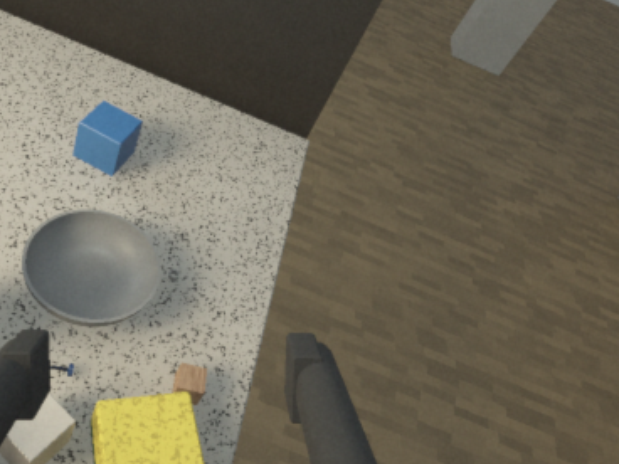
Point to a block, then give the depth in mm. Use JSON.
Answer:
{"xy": [37, 439], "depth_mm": 381}

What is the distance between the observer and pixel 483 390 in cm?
167.8

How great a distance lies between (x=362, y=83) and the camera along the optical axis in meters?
2.470

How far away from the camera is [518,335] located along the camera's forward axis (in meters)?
1.872

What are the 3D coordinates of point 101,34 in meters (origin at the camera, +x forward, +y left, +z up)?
(0.806, 0.293, 0.279)

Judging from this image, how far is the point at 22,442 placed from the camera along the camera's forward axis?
376 millimetres

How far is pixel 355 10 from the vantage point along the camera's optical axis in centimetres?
74.3

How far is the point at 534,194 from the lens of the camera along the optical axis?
2.421 metres

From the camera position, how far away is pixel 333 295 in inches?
65.82

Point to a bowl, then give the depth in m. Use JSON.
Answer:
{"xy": [91, 268], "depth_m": 0.515}

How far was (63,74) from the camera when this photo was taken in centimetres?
66.2

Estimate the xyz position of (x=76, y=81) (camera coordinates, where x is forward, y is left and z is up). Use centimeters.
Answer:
(66.4, 27.1, 17.5)
